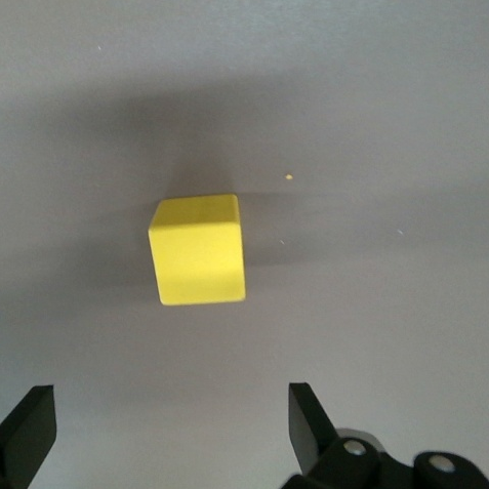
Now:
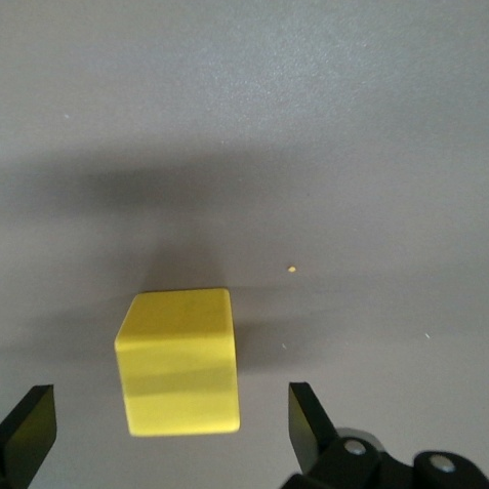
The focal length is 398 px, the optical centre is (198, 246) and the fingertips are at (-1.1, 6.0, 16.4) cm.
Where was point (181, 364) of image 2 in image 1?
[200, 247]
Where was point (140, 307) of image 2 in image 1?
[166, 207]
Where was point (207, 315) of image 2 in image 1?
[219, 211]
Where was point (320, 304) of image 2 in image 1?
[313, 208]
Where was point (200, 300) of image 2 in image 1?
[213, 202]
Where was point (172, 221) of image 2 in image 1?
[189, 138]
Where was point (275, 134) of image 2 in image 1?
[275, 60]
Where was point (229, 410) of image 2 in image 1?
[237, 284]
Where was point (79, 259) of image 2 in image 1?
[113, 172]
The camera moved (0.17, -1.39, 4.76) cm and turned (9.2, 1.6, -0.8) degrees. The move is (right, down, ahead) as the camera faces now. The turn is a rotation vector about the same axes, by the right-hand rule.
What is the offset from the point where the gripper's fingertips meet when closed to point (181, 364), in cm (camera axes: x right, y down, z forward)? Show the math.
Match in image 1: (200, 247)
Lens distortion: small
Without the rotation = (200, 247) rotated by (-9.2, -1.6, 0.8) degrees = (188, 311)
Shift in y = 311 − 364 = -53 px
Pixels from centre = 311 − 246 = 65 px
Depth = (focal length × move down − pixels from centre × move ahead) / shift = (398 × (-1.39) − 65 × 4.76) / (-53) = (-553.22 − 309.4) / (-53) = -862.62 / (-53) = 16.3 cm
Right of the camera = (x − centre x) × depth / focal length = (181 − 198) × 16.3 / 398 = -0.7 cm
Down from the camera = (y − centre y) × depth / focal length = (364 − 246) × 16.3 / 398 = 4.8 cm
From the fingertips = (right, down, depth) − fingertips = (-0.7, 4.8, 16.3) − (-1.1, 6.0, 16.4) = (0.4, -1.2, -0.1) cm
Between the fingers? maybe
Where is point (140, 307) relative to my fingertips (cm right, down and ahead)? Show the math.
Match in image 1: (166, 207)
Lens distortion: small
Without the rotation = (166, 207) rotated by (-9.2, -1.6, 0.8) degrees = (155, 271)
Shift in y = 271 − 307 = -36 px
Pixels from centre = 271 − 246 = 25 px
Depth = (focal length × move down − pixels from centre × move ahead) / shift = (398 × (-1.39) − 25 × 4.76) / (-36) = (-553.22 − 119) / (-36) = -672.22 / (-36) = 18.7 cm
Right of the camera = (x − centre x) × depth / focal length = (140 − 198) × 18.7 / 398 = -2.7 cm
Down from the camera = (y − centre y) × depth / focal length = (307 − 246) × 18.7 / 398 = 2.9 cm
From the fingertips = (right, down, depth) − fingertips = (-2.7, 2.9, 18.7) − (-1.1, 6.0, 16.4) = (-1.6, -3.1, 2.3) cm
Between the fingers? no
